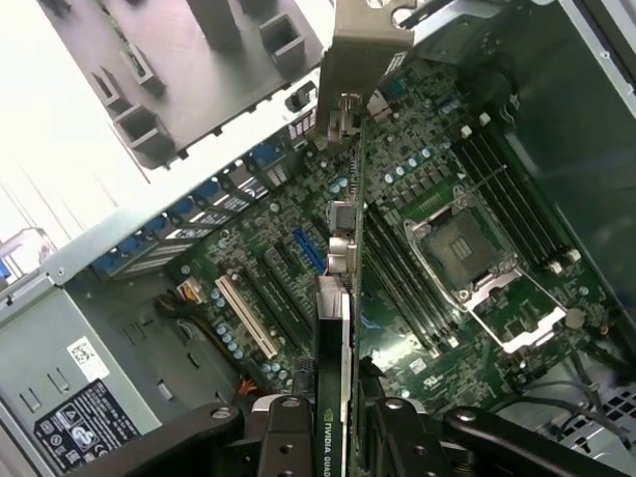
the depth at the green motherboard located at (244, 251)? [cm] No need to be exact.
38 cm

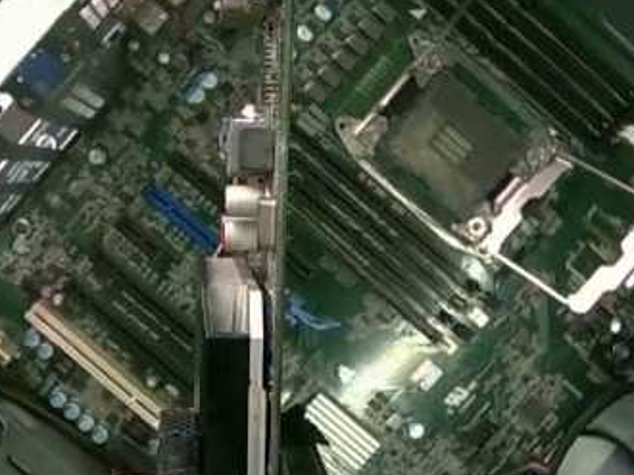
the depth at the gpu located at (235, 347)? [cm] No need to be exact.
13 cm

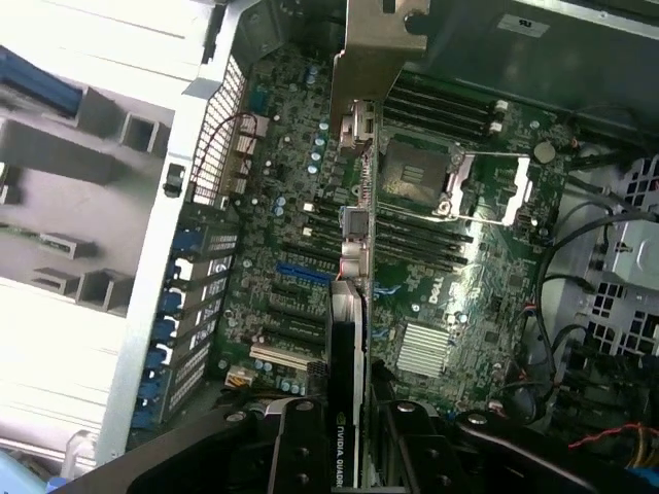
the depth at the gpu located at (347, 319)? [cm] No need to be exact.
13 cm

